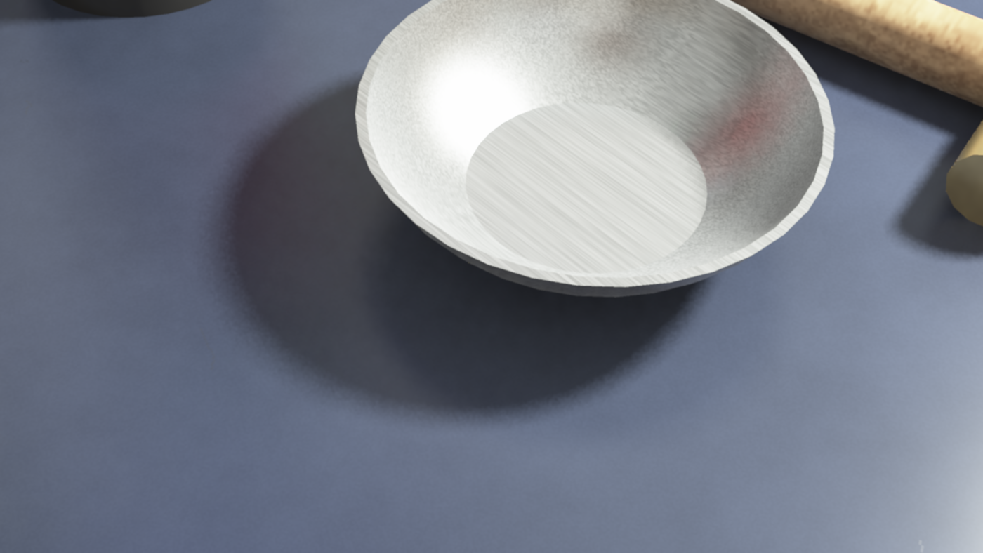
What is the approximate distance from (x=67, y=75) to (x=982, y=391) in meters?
0.30

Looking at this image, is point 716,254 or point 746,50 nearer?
point 716,254

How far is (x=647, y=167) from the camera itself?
0.40m

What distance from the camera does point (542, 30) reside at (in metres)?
0.41

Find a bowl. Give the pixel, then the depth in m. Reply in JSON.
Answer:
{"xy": [595, 137], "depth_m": 0.404}

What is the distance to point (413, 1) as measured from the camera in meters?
0.45

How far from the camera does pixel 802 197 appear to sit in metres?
0.35

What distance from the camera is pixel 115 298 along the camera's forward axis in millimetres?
363

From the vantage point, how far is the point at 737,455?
33.3cm

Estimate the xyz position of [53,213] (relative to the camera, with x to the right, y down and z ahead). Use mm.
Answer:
(-129, -18, 384)

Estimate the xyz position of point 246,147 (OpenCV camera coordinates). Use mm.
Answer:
(-76, -40, 404)

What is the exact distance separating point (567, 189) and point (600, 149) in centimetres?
2.1

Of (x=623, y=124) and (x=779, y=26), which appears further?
(x=779, y=26)

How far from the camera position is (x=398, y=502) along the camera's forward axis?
322 mm

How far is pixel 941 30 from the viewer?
0.41m

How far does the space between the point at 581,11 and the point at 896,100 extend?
4.23 inches

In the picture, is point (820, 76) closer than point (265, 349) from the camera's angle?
No

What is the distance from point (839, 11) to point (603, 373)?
0.16 m
